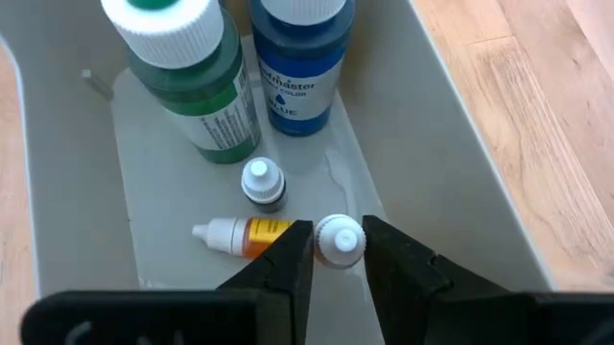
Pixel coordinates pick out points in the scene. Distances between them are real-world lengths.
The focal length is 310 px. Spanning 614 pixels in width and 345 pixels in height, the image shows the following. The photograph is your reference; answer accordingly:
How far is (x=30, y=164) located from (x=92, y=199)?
31 millimetres

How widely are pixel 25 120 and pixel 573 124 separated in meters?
0.28

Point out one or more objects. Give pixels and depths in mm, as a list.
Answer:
- orange bottle (240, 236): 138 mm
- blue bottle (299, 57): 100 mm
- green bottle (190, 77): 89 mm
- small white-capped bottle (339, 240): 92 mm
- tiny dark bottle (262, 182): 119 mm

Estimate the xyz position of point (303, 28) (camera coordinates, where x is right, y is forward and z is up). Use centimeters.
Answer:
(-0.2, 9.2, 4.4)

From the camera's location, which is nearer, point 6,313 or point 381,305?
point 381,305

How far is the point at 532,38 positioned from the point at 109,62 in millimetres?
260

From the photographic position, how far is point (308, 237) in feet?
0.28

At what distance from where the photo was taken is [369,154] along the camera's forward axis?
16.1 cm

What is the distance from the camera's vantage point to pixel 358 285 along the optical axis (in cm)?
15.3

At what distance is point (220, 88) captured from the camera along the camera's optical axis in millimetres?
97

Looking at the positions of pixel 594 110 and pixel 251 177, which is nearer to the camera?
pixel 251 177

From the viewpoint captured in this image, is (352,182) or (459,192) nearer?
(459,192)

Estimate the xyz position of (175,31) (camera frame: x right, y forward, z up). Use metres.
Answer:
(-0.032, 0.073, 0.034)

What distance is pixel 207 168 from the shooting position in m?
0.16

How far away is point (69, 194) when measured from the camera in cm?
12.4

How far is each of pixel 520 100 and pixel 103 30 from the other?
0.24 metres

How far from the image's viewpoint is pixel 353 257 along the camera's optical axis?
9.2 centimetres

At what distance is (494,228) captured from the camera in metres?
0.09
